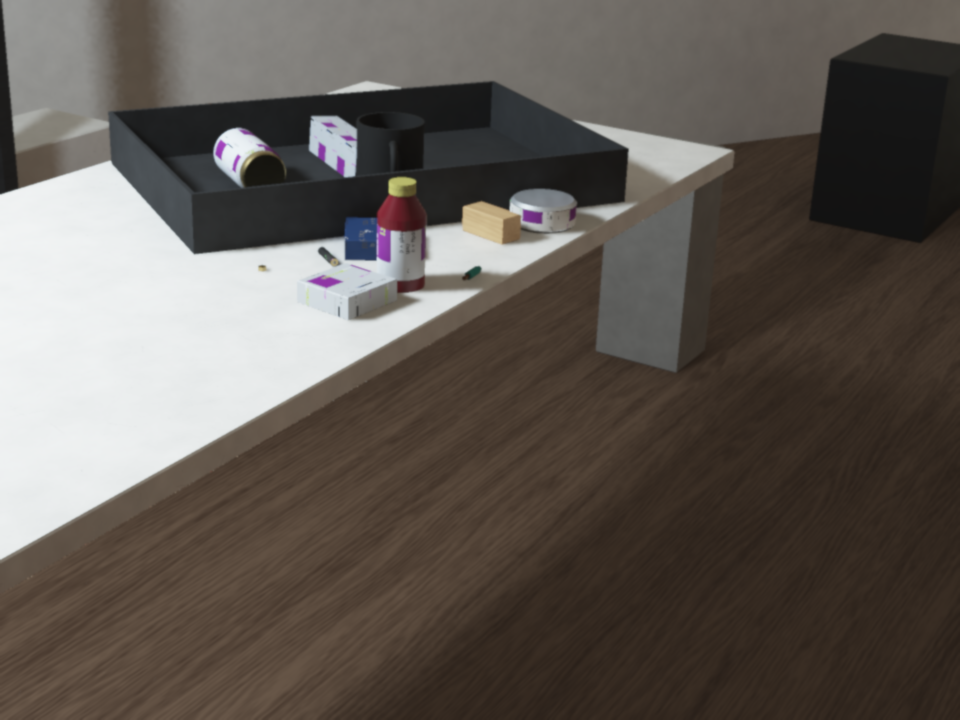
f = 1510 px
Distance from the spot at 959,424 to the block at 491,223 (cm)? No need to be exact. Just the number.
208
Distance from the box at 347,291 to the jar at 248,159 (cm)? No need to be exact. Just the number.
41
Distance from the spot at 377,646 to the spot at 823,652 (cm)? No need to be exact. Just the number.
80
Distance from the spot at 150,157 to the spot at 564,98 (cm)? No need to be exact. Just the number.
360
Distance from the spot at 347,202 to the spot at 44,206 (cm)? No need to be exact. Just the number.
40
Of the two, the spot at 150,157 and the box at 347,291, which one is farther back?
spot at 150,157
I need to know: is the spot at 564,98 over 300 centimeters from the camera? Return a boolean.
True
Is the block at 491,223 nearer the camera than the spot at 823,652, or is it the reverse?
block at 491,223
